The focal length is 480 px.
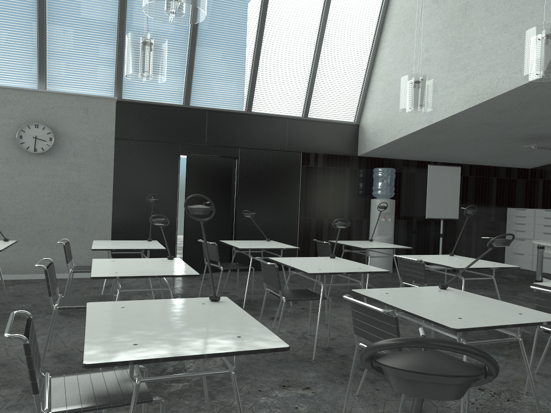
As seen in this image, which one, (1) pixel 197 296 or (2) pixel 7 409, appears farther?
(1) pixel 197 296

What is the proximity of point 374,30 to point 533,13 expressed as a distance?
10.1 ft

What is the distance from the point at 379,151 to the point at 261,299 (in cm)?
372

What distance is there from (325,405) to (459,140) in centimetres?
571

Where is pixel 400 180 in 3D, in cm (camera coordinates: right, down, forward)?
(227, -46, 864)

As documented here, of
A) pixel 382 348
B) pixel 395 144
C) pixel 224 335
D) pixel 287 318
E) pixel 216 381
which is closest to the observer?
pixel 382 348

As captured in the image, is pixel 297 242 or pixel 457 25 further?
pixel 297 242

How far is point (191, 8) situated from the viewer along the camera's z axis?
117 inches

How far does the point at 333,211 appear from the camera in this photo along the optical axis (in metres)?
8.17

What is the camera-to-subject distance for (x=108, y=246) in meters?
4.83

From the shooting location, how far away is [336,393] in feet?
9.72

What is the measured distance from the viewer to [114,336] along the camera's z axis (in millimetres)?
1788

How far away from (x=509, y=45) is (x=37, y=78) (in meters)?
6.00

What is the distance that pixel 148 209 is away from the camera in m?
7.10

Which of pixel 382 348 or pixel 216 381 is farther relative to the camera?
pixel 216 381

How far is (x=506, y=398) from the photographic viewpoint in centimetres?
298

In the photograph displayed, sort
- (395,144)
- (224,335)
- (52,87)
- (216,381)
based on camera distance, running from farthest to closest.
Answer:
(395,144) → (52,87) → (216,381) → (224,335)

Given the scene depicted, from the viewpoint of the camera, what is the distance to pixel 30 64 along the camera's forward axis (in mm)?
6438

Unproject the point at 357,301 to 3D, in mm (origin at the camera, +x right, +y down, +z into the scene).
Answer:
(406, 470, 2363)

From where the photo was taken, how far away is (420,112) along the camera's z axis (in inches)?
218

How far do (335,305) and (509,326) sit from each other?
3.32 metres

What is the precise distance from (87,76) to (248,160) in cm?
264

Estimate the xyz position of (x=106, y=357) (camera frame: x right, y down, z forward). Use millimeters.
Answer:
(-551, 494, 1555)
